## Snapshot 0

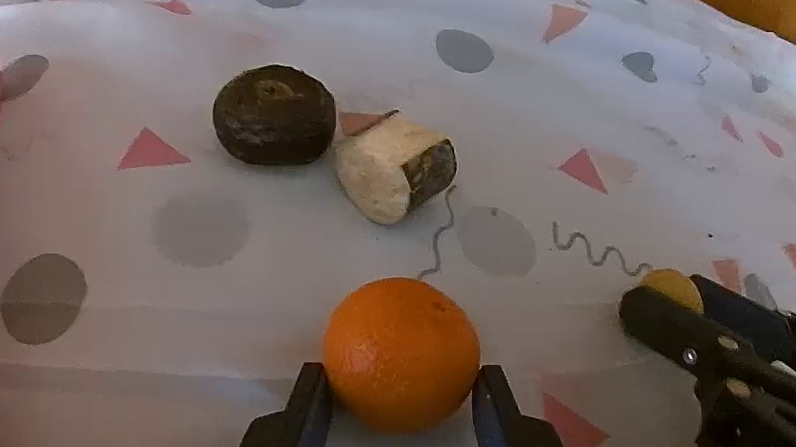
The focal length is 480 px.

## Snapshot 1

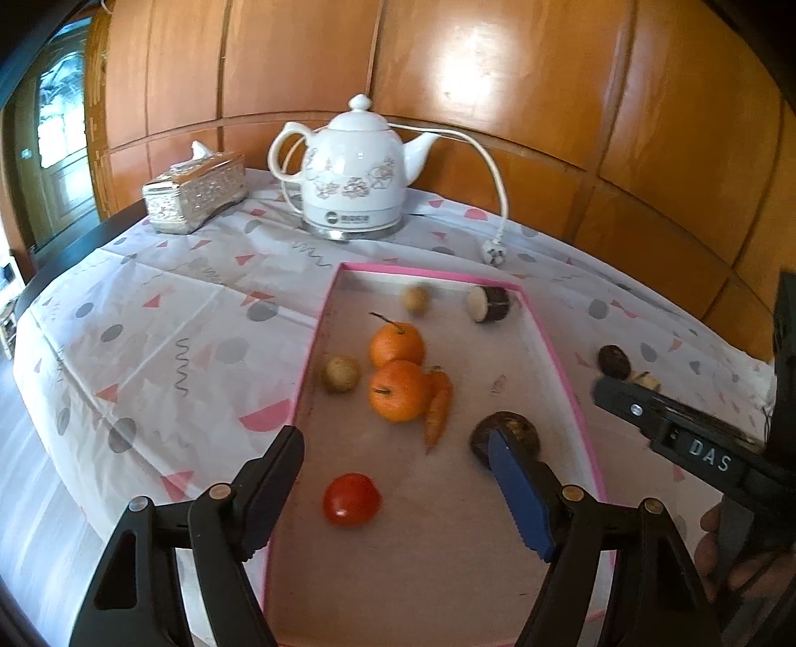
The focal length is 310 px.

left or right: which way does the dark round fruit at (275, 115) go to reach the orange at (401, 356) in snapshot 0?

Right.

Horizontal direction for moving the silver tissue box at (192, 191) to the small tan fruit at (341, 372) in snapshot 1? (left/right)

Right.

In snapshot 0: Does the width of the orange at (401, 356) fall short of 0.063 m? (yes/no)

Yes.

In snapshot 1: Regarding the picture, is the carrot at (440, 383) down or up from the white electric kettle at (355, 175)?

Down.

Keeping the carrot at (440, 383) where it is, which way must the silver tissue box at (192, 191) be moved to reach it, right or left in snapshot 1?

Right.

